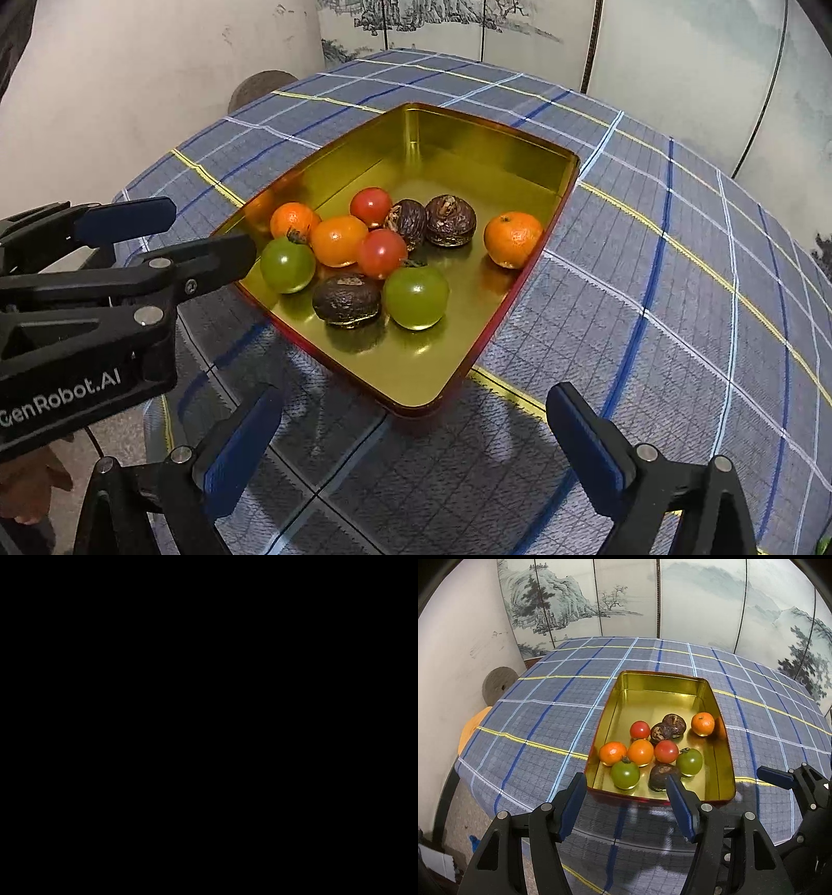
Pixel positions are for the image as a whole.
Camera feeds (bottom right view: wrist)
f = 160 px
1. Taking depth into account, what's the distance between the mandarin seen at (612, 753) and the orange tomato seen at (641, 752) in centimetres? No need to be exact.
4 cm
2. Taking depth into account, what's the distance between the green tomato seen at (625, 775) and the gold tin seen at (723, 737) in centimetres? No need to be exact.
15 cm
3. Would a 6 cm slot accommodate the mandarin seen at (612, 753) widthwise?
yes
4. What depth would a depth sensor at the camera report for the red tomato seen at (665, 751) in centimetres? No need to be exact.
20 cm
